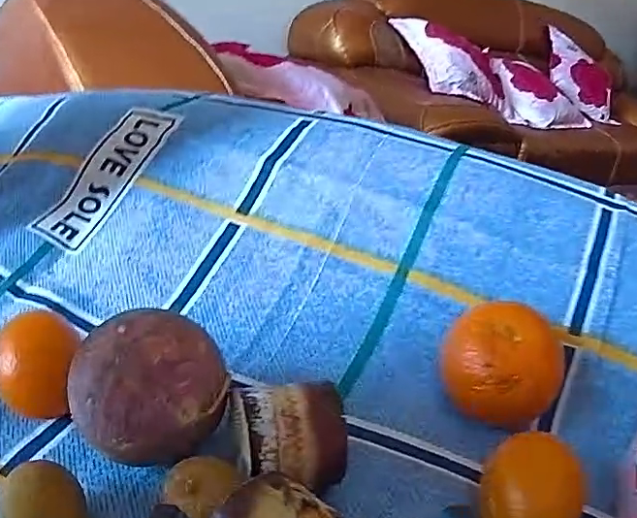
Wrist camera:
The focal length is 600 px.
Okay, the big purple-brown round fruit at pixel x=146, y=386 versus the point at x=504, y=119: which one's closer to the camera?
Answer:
the big purple-brown round fruit at pixel x=146, y=386
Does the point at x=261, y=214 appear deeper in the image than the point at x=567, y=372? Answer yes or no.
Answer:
yes
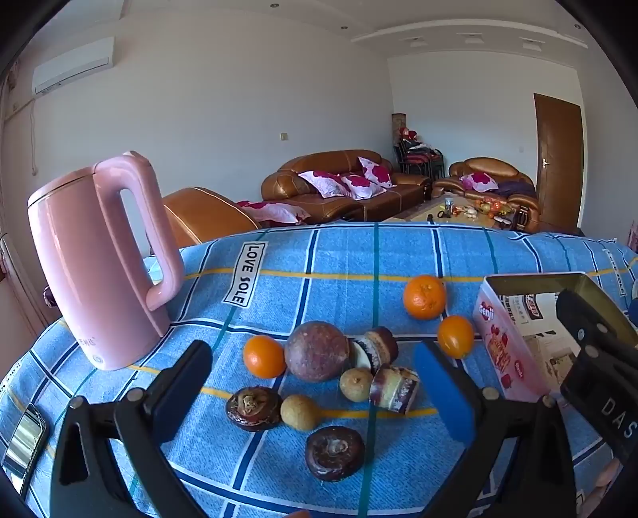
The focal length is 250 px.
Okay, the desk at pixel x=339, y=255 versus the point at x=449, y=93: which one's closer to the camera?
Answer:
the desk at pixel x=339, y=255
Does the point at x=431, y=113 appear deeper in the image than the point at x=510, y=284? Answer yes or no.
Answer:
yes
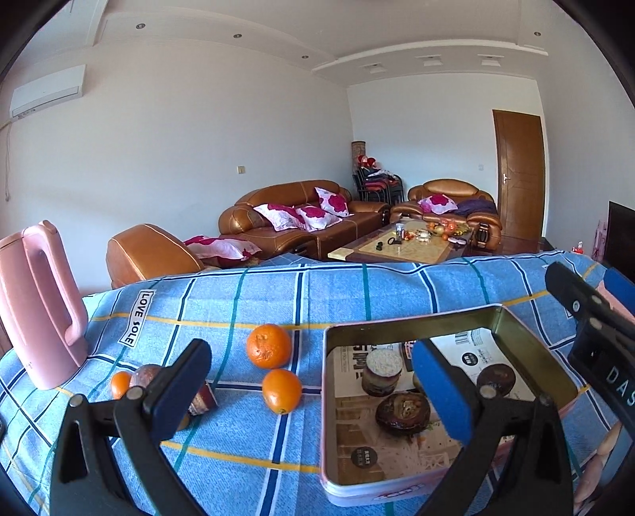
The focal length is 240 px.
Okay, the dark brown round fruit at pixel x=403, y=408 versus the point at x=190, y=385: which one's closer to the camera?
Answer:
the point at x=190, y=385
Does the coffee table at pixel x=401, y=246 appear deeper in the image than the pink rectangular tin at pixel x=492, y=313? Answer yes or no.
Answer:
yes
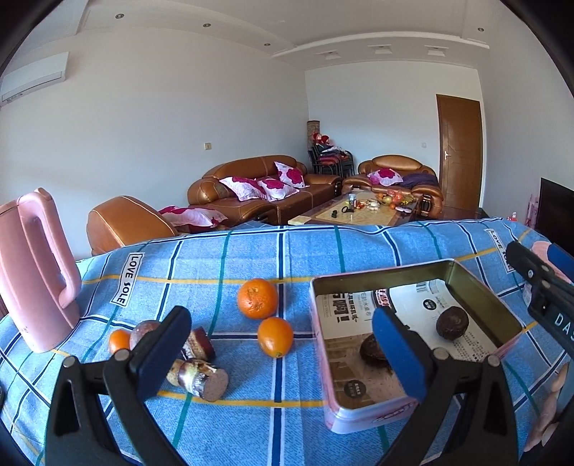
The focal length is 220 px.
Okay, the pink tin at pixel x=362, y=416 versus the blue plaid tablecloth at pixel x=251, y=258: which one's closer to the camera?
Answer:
the pink tin
